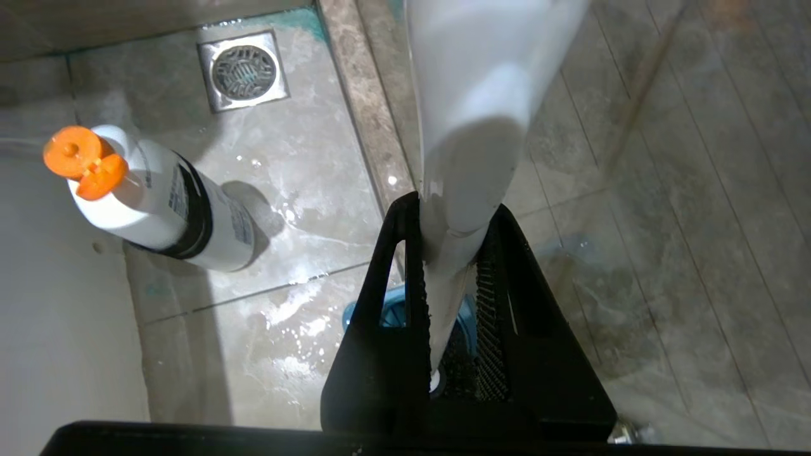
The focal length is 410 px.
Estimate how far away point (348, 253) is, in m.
0.498
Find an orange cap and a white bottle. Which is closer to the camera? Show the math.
Orange cap: at (80, 157), depth: about 23.7 cm
White bottle: at (144, 197), depth: about 26.7 cm
Comparison: 23.7 < 26.7
Closer: orange cap
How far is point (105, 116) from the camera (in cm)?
50.6
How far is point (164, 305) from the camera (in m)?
0.469
